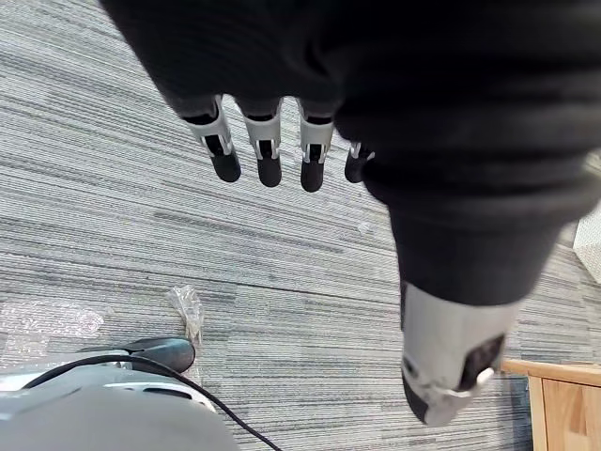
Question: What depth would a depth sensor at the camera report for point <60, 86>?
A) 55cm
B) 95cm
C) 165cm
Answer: A) 55cm

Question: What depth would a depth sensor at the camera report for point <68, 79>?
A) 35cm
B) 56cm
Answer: B) 56cm

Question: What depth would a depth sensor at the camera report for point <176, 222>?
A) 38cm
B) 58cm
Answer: B) 58cm

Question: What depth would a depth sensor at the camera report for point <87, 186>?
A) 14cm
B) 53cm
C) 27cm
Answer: B) 53cm

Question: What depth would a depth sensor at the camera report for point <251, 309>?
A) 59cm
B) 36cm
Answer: A) 59cm

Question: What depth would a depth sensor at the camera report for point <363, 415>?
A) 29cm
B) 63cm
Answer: B) 63cm

